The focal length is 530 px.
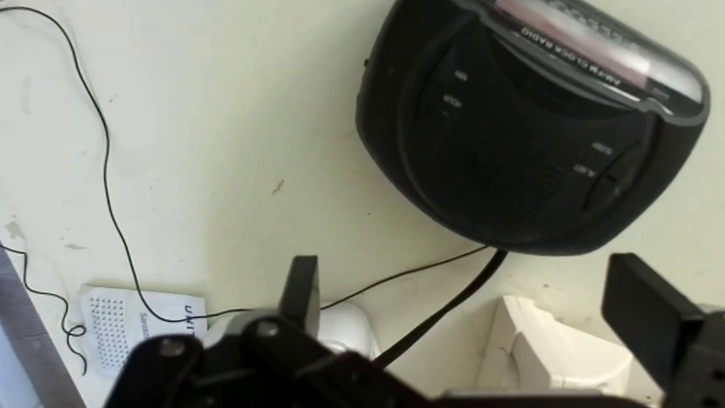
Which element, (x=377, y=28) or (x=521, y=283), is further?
(x=521, y=283)

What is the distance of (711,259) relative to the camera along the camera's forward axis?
0.27 metres

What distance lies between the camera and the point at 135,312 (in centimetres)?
32.0

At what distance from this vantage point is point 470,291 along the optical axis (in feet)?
0.87

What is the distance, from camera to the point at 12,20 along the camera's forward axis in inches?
10.86

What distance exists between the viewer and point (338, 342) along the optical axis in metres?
0.27

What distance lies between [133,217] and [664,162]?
26.7cm

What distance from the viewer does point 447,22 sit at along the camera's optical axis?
0.20 m

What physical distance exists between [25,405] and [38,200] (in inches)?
48.26

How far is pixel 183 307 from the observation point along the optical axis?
316mm

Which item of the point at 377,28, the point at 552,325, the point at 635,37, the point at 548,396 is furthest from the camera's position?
the point at 552,325

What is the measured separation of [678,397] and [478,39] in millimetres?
148

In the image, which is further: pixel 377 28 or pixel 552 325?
pixel 552 325

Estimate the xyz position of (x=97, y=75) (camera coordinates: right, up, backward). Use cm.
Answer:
(-13.8, 6.7, -27.9)

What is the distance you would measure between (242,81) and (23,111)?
0.413ft

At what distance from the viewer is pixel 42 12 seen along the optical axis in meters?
0.27

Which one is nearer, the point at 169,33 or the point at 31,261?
the point at 169,33

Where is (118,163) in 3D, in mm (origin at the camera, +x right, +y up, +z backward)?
(-134, 22, -293)

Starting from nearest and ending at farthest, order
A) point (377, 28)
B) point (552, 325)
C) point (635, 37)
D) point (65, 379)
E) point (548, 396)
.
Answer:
point (548, 396)
point (635, 37)
point (377, 28)
point (552, 325)
point (65, 379)

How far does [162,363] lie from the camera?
4.03 inches

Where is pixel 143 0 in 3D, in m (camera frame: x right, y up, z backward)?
(-0.107, 0.100, -0.264)

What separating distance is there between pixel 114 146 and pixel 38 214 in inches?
2.69

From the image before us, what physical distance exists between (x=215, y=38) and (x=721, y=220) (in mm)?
264
